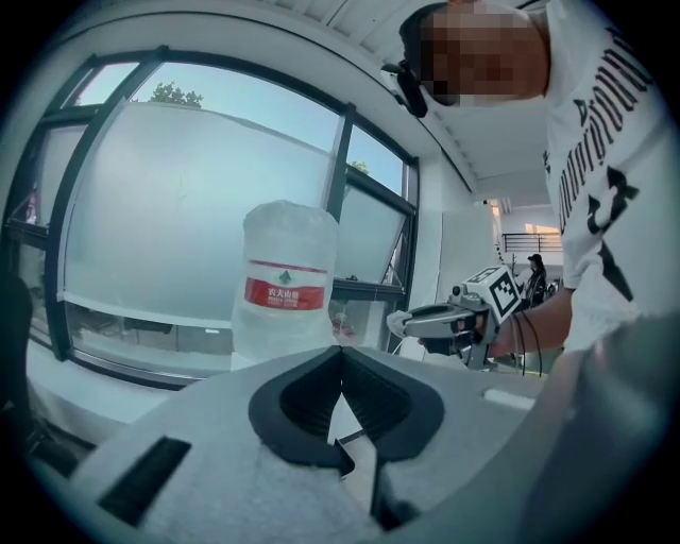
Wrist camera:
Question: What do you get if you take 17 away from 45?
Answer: 28

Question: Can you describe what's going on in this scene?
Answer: A wide, round fisheye view shows a dark-tipped gripper in front of a large translucent container by some big windows. On the right, someone in a white shirt with black print is holding a device with a black-and-white square marker on it. Another person in a dark hat is visible further back.

Question: How much is the distance from the red label at (284, 282) to pixel (376, 242)? (Unit: metres) Number only.
Answer: 1.180

Question: I'd like the distance from the camera to the red label at (284, 282). (Unit: metres) Number only.
Answer: 0.338

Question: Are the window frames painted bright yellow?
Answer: No, the window frames are dark.

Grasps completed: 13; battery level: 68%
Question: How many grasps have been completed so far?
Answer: 13 grasps

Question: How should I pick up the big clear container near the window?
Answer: Hold it steady with both hands and keep it upright, since it could be heavy if it's full.

